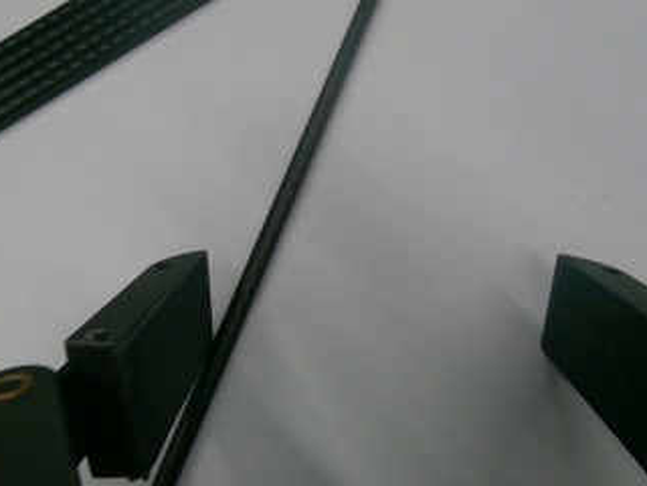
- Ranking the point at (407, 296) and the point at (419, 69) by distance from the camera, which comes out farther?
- the point at (419, 69)
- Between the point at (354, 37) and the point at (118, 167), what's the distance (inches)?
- roughly 3 in
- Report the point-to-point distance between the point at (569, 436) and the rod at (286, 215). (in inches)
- roughly 3 in
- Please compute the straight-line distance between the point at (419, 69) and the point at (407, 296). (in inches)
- roughly 3 in
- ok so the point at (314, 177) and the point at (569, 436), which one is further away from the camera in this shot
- the point at (314, 177)
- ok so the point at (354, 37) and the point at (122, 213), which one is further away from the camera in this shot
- the point at (354, 37)
